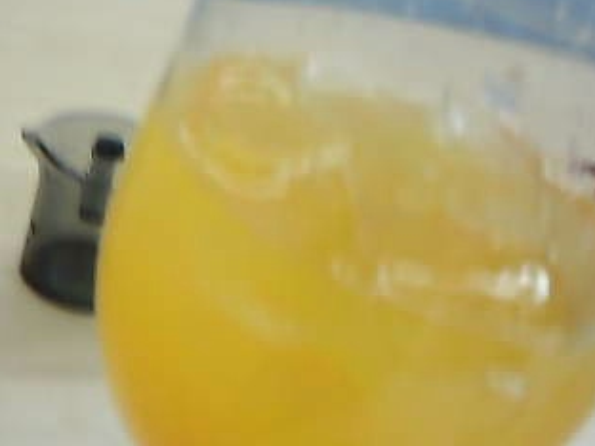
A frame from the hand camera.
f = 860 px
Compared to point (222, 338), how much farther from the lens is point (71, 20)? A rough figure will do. That's about 47 cm.
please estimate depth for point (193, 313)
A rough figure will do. Maybe 11 cm.
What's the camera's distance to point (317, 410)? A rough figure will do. Depth: 11 cm.
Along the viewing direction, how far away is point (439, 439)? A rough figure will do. Roughly 11 cm.
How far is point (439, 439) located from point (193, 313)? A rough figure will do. Roughly 3 cm in a straight line.
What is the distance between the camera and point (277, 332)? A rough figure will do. Depth: 10 cm.
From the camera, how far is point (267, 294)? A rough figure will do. Roughly 10 cm.
